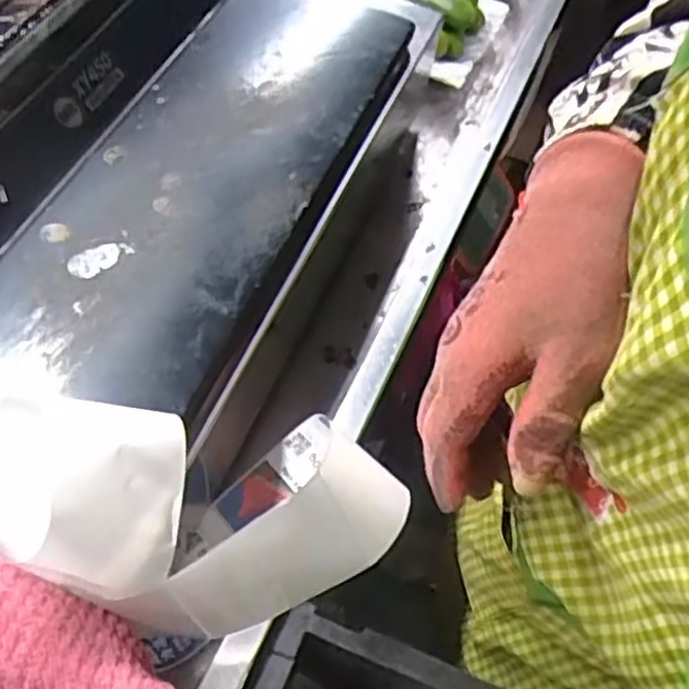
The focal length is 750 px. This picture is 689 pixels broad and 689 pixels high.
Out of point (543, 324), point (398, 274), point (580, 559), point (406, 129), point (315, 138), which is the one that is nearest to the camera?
point (543, 324)

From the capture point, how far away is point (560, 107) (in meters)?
0.379

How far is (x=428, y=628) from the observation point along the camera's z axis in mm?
710

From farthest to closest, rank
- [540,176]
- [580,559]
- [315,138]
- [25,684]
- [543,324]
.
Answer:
[315,138]
[580,559]
[540,176]
[543,324]
[25,684]

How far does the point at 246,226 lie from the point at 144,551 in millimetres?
193

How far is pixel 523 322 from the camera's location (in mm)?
321

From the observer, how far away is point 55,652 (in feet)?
0.904

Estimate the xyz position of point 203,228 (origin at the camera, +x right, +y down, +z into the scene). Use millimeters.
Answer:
(-78, -62, 405)

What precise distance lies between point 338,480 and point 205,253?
0.467 ft

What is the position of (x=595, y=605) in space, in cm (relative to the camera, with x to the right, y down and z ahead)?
(12.5, 13.2, 38.0)

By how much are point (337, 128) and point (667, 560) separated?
0.307 meters

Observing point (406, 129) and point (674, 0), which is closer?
point (674, 0)

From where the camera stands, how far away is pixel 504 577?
0.521 metres

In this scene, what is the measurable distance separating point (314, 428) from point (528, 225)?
0.510 feet

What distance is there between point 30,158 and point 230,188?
113 millimetres

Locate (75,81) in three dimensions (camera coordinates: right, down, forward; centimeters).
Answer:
(-16.1, -15.5, 44.1)

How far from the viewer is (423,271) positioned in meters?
0.542

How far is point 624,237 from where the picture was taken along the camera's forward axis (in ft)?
1.063

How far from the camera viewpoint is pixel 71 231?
1.266 feet

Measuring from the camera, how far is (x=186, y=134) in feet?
1.451

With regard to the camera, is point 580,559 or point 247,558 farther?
point 580,559

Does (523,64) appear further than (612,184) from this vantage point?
Yes

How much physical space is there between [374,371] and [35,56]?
270 millimetres
